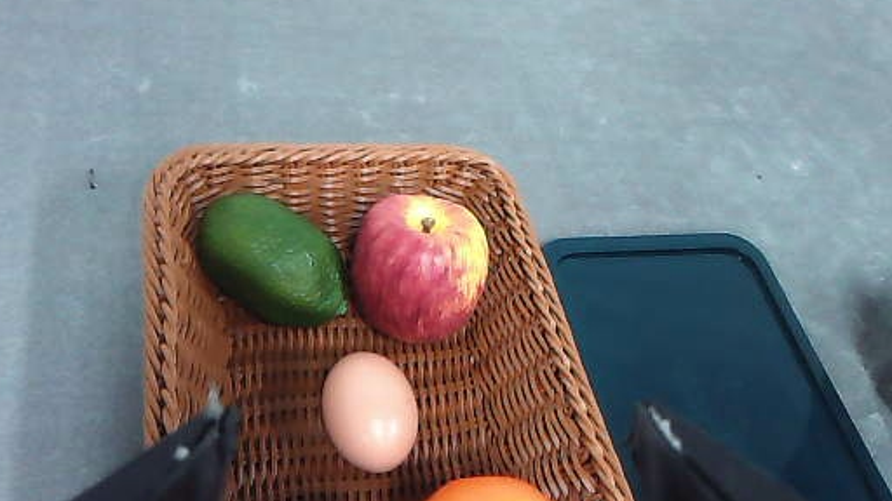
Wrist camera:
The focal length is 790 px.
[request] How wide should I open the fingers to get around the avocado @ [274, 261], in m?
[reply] about 0.054 m
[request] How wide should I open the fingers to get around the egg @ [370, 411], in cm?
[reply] about 4.3 cm
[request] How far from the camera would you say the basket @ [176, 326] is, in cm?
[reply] about 35.0 cm
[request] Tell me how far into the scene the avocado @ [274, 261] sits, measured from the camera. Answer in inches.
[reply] about 15.1 in
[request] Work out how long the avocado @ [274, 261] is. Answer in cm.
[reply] about 8.6 cm
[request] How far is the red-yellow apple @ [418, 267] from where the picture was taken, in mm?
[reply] about 378 mm
